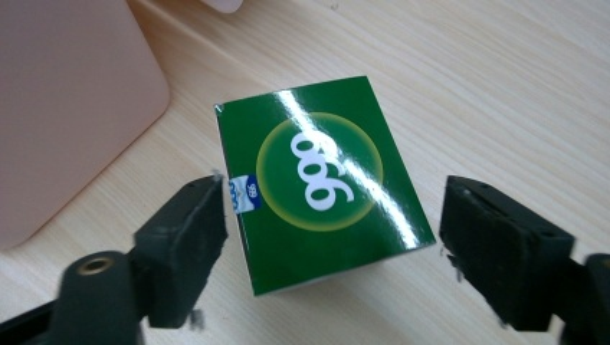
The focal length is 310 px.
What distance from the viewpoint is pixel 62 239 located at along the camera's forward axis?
0.626 feet

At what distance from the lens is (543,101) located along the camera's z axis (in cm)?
25.1

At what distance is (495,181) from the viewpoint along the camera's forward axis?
22.3cm

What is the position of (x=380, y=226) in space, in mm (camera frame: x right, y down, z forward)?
(31, 22, 127)

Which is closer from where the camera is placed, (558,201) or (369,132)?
(369,132)

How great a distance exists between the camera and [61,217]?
19.5 centimetres

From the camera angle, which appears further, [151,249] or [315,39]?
[315,39]

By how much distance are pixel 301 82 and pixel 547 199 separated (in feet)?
0.649

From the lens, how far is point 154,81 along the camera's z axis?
0.199 metres

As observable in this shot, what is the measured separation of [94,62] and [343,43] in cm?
17.9

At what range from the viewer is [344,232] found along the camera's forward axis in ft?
0.410

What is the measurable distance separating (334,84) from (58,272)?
7.61 inches

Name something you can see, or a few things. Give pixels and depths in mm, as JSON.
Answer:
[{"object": "green carton", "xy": [324, 181], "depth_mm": 132}]

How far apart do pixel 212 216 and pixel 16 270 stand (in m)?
0.180

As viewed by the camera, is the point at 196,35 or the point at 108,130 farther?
the point at 196,35

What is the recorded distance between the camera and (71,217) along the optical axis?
19.6 centimetres

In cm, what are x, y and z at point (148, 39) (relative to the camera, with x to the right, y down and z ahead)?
(-12.4, -10.7, 24.8)

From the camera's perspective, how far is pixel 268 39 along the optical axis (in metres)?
0.255
